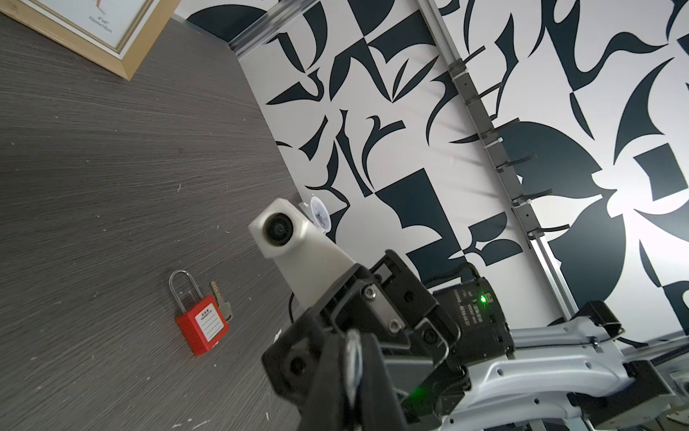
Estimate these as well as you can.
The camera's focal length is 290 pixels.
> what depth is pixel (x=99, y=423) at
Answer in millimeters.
238 millimeters
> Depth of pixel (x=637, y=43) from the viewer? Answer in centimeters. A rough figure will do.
52 centimeters
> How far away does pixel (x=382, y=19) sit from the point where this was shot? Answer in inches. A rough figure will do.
25 inches
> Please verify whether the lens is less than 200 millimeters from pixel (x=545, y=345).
no
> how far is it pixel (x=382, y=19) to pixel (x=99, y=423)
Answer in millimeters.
753 millimeters
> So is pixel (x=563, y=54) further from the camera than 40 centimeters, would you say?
yes
